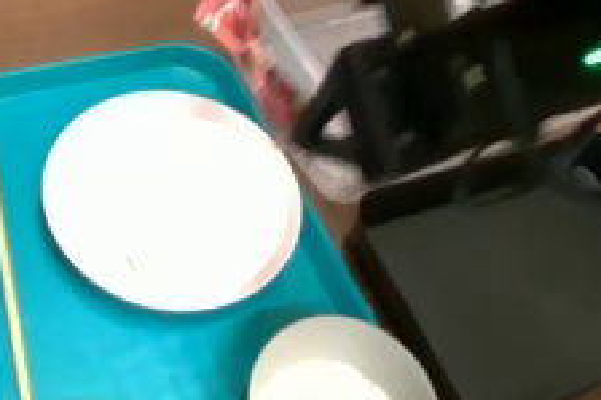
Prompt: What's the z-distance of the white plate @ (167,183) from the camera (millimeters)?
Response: About 646 mm.

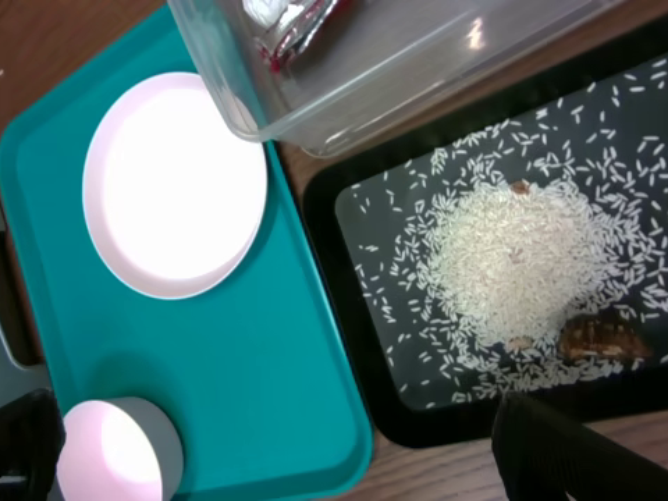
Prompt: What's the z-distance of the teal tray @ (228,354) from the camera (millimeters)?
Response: About 377 mm.

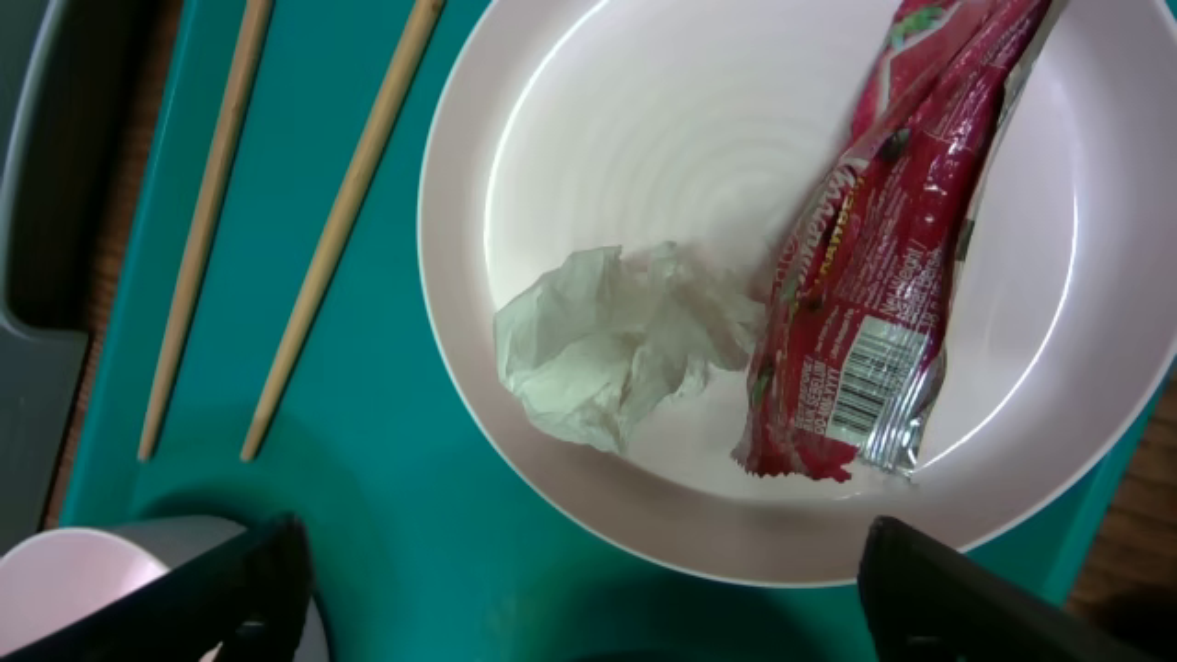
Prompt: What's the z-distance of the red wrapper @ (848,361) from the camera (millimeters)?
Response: About 148 mm.

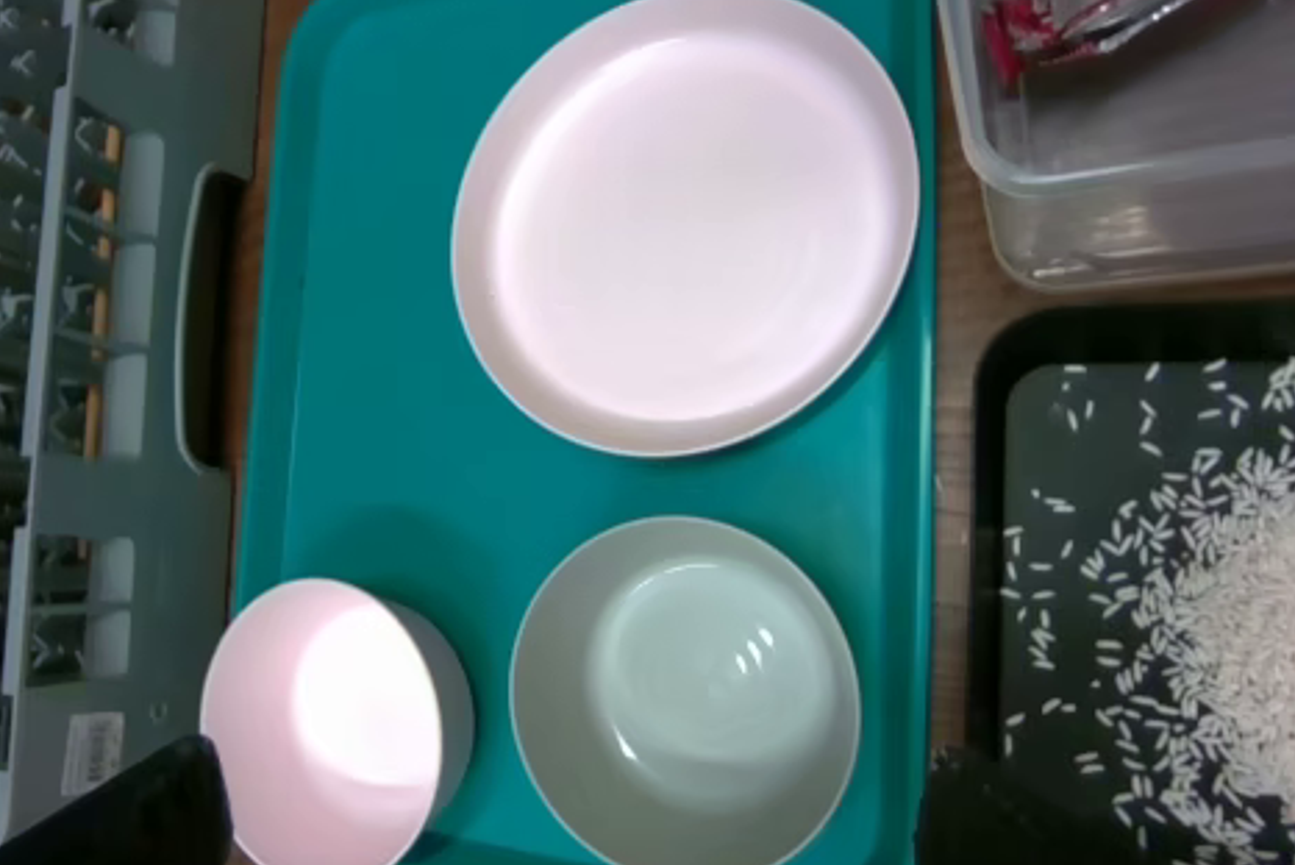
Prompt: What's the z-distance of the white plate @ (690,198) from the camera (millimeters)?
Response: About 363 mm.

